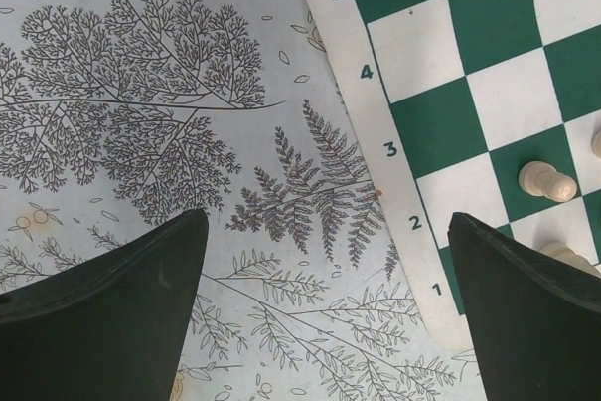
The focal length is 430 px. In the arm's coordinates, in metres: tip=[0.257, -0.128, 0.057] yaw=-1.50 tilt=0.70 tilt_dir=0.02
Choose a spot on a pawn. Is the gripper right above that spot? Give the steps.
Pawn: pixel (542, 182)
Spot straight below the gripper: (326, 187)
Offset right in the image ≈ 0.094 m
Offset up in the image ≈ 0.006 m
Image right, in the arm's axes = (cos(yaw), sin(yaw)) = (cos(-1.50), sin(-1.50)) = (0.071, -0.997)
Image up, in the arm's axes = (-sin(yaw), cos(yaw)) = (0.997, 0.071)
Move = offset right × image right + offset up × image up = 0.094 × (0.071, -0.997) + 0.006 × (0.997, 0.071) = (0.013, -0.093) m
New position = tip + move = (0.257, -0.128) + (0.013, -0.093) = (0.270, -0.221) m
Length of the move = √(0.013² + (-0.093)²) = 0.094 m
Lined up (within 0.02 m)? 0.094 ≥ 0.02, so no
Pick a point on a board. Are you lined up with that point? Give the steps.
Board: pixel (522, 35)
Spot straight below the gripper: (326, 187)
Offset right in the image ≈ 0.087 m
Offset up in the image ≈ 0.070 m
Image right, in the arm's axes = (cos(yaw), sin(yaw)) = (cos(-1.50), sin(-1.50)) = (0.071, -0.997)
Image up, in the arm's axes = (-sin(yaw), cos(yaw)) = (0.997, 0.071)
Move = offset right × image right + offset up × image up = 0.087 × (0.071, -0.997) + 0.070 × (0.997, 0.071) = (0.076, -0.082) m
New position = tip + move = (0.257, -0.128) + (0.076, -0.082) = (0.333, -0.210) m
Length of the move = √(0.076² + (-0.082)²) = 0.112 m
Lined up (within 0.02 m)? 0.112 ≥ 0.02, so no
